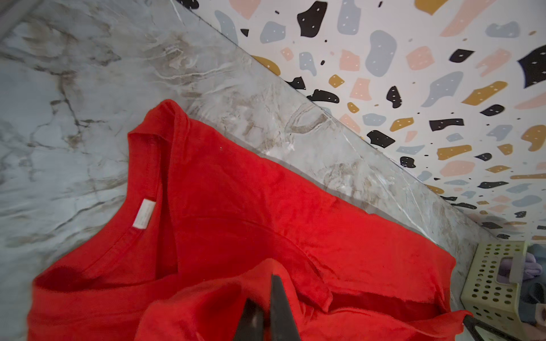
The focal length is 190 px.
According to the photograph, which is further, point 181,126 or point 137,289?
point 181,126

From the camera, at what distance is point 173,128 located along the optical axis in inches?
7.75

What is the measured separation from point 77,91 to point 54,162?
6.7 cm

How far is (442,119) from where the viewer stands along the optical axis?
12.20 inches

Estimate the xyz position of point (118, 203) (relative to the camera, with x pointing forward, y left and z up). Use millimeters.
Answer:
(182, 144, -22)

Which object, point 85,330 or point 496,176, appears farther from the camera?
point 496,176

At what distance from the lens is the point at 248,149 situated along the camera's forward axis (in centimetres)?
25.2

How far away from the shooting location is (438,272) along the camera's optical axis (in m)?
0.38

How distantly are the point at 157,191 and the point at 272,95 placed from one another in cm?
19.7

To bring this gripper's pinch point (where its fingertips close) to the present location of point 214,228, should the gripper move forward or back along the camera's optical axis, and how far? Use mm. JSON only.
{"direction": "forward", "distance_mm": 115}

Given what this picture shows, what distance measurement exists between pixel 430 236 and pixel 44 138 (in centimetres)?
61.7

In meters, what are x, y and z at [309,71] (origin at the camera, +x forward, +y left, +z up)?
(0.299, -0.063, 0.157)

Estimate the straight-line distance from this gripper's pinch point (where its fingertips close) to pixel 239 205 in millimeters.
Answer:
138

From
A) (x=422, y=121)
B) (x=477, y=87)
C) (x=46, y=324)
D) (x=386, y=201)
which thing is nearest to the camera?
(x=46, y=324)

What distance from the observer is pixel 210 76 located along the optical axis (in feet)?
0.81

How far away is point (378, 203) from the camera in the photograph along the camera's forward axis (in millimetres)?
353

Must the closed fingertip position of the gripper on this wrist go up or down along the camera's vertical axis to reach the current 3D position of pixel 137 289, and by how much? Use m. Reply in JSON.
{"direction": "down", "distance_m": 0.039}

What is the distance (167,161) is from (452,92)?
381 millimetres

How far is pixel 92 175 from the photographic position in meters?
0.18

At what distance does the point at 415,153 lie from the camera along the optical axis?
1.305ft

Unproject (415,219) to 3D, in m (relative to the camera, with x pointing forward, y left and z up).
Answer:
(0.397, -0.301, -0.080)

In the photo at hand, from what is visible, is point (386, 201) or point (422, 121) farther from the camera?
point (386, 201)

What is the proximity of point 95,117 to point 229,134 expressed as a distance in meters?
0.13

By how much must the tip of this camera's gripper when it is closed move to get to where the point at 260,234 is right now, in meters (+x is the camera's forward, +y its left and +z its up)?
(0.136, 0.010, -0.012)

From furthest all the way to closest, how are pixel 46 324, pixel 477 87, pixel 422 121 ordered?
pixel 422 121, pixel 477 87, pixel 46 324

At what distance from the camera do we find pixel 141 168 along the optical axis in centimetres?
18.7

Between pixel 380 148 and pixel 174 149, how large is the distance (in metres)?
0.40
